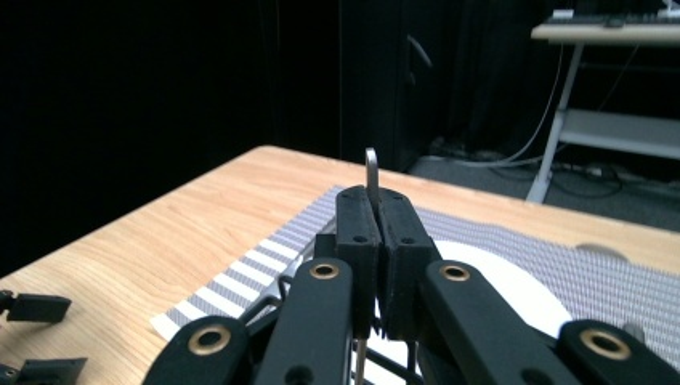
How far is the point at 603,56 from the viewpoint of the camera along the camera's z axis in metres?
1.496

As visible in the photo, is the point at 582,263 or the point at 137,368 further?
the point at 582,263

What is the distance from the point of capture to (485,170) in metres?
1.858

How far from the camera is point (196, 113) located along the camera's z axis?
1353mm

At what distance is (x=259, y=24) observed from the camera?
133.2cm

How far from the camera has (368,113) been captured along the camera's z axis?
158.1 centimetres

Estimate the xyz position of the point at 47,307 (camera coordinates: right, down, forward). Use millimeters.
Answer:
(-265, 104, 314)

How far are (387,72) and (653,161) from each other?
1347 millimetres

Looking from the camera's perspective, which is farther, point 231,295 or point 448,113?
point 448,113

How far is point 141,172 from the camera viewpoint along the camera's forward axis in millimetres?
1234

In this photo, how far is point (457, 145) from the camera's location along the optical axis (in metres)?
2.095

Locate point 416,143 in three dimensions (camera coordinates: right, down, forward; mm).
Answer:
(402, -256, 1830)

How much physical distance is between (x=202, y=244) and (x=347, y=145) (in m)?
1.190

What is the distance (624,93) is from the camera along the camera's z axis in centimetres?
151.4

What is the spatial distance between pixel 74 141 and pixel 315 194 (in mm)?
941

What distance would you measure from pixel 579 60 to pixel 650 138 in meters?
0.417

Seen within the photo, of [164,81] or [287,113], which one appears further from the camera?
[287,113]

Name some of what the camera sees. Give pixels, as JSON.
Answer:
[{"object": "thin metal utensil handle", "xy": [371, 170]}]
